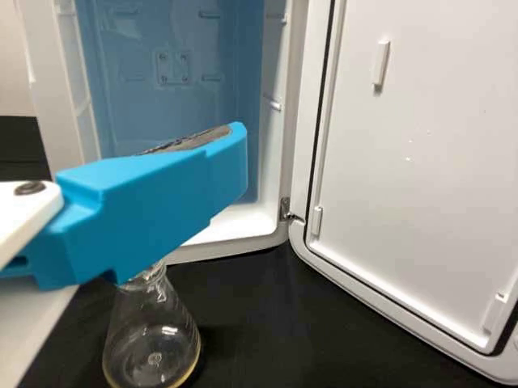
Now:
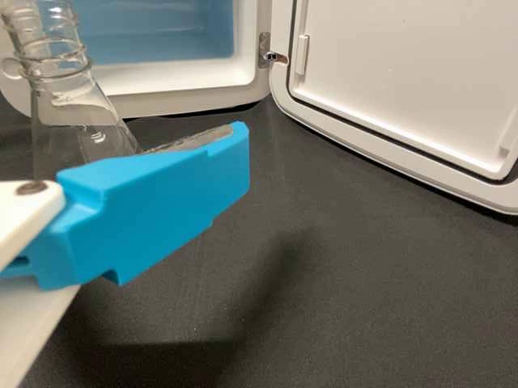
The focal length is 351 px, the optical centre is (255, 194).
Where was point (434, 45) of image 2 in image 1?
[422, 240]
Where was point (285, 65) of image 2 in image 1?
[302, 224]
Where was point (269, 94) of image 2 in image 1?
[288, 240]
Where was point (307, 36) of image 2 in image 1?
[320, 209]
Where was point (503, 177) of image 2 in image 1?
[490, 352]
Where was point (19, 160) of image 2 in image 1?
[82, 312]
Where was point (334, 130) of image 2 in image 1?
[346, 283]
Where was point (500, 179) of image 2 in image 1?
[487, 353]
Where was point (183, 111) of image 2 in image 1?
[216, 255]
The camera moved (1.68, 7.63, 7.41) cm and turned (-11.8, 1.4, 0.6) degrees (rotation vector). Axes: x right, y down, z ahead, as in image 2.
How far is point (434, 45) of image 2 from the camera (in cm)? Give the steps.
Match in image 1: (422, 240)
Lens distortion: small
Without the rotation = (422, 240) rotated by (11.8, -1.4, -0.6) degrees = (411, 166)
Shift in y = 166 - 45 = 121 px
Pixels from centre = 166 - 194 = -28 px
Depth = (focal length * move down - pixels from centre * move ahead) / shift = (351 * 7.63 - (-28) * 7.41) / 121 = (2678.13 - (-207.48)) / 121 = 2885.61 / 121 = 23.8 cm
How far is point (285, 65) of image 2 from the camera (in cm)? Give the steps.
Match in image 1: (302, 224)
Lens distortion: small
Without the rotation = (302, 224) rotated by (11.8, -1.4, -0.6) degrees = (293, 151)
Shift in y = 151 - 65 = 86 px
Pixels from centre = 151 - 194 = -43 px
Depth = (focal length * move down - pixels from centre * move ahead) / shift = (351 * 7.63 - (-43) * 7.41) / 86 = (2678.13 - (-318.63)) / 86 = 2996.76 / 86 = 34.8 cm
